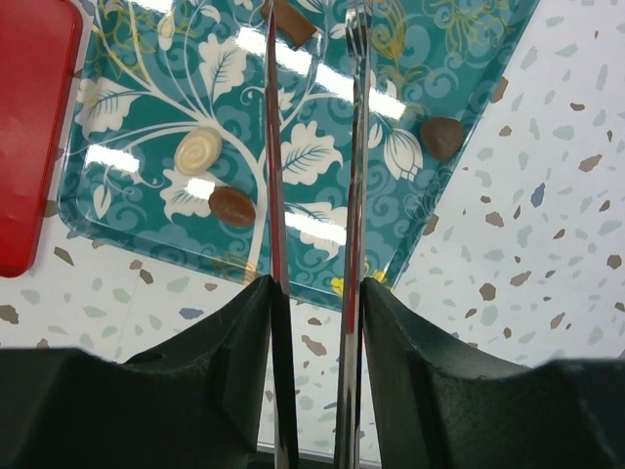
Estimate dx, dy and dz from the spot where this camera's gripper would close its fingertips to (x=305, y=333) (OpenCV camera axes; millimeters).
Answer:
(-12, 68, 204)

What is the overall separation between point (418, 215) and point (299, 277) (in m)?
0.114

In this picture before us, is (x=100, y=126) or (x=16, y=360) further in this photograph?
(x=100, y=126)

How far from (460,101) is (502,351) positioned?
0.260m

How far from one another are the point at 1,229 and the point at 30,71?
0.378ft

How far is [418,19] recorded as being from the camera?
10.69 inches

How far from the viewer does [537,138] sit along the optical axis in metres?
0.323

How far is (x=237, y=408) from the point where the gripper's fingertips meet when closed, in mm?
68

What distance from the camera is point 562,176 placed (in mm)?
339

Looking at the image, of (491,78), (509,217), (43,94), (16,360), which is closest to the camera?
(16,360)

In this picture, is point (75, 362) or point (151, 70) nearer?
point (75, 362)

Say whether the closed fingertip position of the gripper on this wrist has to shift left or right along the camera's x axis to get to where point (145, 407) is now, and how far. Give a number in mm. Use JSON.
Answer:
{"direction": "left", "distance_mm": 21}

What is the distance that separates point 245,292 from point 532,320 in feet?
1.207

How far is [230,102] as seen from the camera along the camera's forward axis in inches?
10.67

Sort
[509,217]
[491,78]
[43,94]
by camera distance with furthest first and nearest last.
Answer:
[509,217] > [491,78] > [43,94]

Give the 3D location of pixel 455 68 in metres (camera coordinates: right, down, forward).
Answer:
(0.102, -0.129, 0.288)

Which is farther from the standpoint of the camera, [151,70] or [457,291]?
[457,291]

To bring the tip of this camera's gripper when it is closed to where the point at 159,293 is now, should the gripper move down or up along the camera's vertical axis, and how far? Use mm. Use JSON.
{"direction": "down", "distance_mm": 26}

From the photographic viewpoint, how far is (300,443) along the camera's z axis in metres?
0.400

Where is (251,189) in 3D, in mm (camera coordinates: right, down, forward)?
(-53, -39, 295)

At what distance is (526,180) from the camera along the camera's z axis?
335 millimetres

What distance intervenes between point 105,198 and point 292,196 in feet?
0.452

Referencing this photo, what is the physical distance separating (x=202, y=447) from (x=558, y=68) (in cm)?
36.3

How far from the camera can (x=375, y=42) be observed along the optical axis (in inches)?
10.73

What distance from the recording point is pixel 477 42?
0.284m

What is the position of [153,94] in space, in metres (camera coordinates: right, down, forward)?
(-0.114, -0.100, 0.262)

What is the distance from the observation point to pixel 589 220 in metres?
0.360
